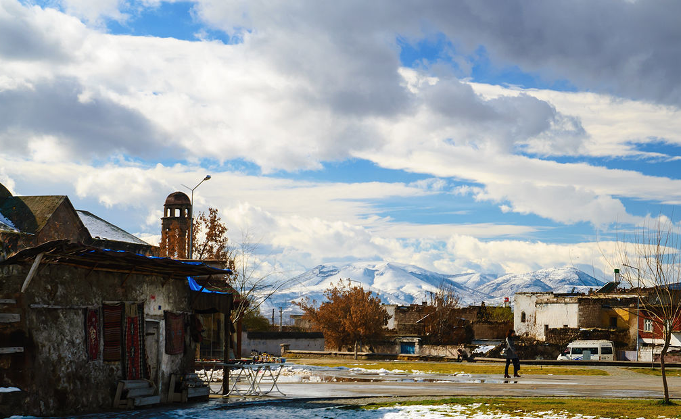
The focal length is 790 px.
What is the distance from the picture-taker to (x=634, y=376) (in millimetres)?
33092

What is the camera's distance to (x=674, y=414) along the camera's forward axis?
1543cm

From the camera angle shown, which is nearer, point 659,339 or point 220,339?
point 220,339

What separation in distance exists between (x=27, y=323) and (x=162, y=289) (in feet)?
15.0

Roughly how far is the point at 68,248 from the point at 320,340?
53802mm

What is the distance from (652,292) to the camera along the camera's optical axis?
5836cm

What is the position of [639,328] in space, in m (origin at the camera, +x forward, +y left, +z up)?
(65.07, -25.17, -9.99)

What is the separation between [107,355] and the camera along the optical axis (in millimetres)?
17447

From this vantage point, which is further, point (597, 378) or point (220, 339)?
point (220, 339)

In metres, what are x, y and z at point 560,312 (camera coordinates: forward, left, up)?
(70.50, -20.02, -9.36)

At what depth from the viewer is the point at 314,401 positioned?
19.2 meters

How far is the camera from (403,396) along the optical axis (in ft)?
66.1

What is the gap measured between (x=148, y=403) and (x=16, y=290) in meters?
4.31

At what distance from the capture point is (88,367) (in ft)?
55.3

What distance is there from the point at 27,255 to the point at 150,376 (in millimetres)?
4699

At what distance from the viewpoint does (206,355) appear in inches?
1767

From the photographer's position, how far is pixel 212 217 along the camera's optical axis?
2216 inches

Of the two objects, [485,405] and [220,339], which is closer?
[485,405]

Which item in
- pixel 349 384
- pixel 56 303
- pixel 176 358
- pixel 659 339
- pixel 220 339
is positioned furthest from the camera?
pixel 659 339

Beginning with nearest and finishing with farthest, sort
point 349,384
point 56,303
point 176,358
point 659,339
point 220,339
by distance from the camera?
point 56,303, point 176,358, point 349,384, point 220,339, point 659,339

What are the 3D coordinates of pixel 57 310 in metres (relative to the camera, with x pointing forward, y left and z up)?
(16.11, 5.72, -2.04)

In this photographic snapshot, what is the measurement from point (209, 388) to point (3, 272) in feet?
28.4

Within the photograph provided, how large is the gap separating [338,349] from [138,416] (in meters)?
52.8
